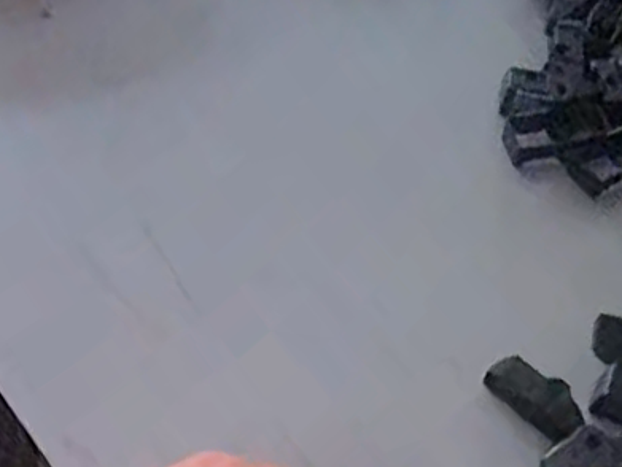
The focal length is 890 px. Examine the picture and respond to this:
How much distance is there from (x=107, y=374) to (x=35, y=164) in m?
0.128

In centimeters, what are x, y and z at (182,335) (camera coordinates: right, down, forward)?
(-7.8, 6.2, 53.1)

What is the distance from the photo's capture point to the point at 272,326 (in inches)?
21.63

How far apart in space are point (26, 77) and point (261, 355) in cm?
21.7

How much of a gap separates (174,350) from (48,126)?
152mm

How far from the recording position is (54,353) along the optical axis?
1.622 feet

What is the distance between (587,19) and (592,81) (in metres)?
0.046

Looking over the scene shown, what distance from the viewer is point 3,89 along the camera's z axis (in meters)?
0.477

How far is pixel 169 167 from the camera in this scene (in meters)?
0.511

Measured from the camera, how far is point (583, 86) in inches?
18.75

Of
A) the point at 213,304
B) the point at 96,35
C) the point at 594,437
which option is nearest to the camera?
the point at 594,437

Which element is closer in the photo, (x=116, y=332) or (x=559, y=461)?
(x=559, y=461)

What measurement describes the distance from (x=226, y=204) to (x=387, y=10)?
15.2 cm

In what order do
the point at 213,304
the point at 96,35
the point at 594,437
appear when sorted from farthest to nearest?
the point at 213,304
the point at 96,35
the point at 594,437

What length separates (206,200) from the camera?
52.1 centimetres

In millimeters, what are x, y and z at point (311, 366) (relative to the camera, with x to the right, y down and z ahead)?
(0, 84, 561)

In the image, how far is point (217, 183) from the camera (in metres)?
0.521

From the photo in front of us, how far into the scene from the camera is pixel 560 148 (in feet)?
1.517

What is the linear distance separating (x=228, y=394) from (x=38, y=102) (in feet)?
0.688

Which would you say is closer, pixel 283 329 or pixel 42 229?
pixel 42 229

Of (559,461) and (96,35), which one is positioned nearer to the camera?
(559,461)

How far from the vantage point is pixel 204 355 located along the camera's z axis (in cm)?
53.9

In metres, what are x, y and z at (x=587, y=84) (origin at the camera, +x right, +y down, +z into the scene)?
(0.147, -0.079, 0.476)
